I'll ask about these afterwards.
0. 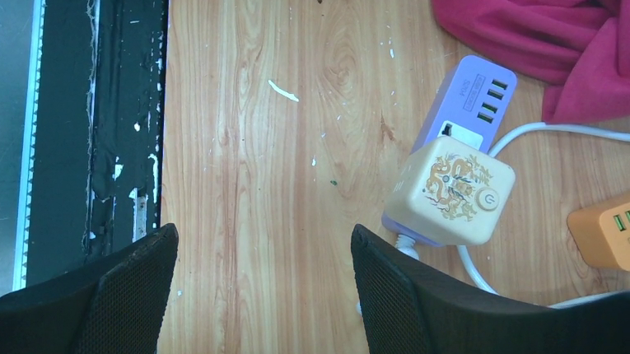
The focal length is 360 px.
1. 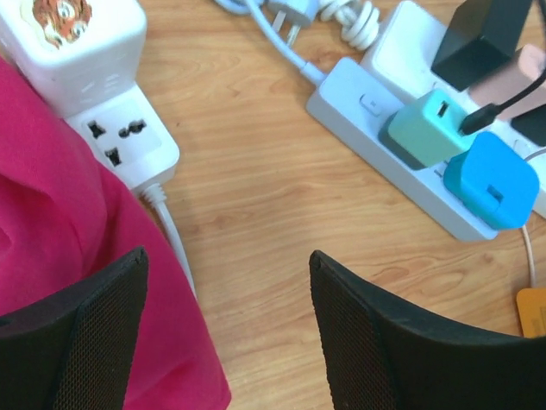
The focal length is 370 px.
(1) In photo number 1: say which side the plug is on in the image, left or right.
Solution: Right
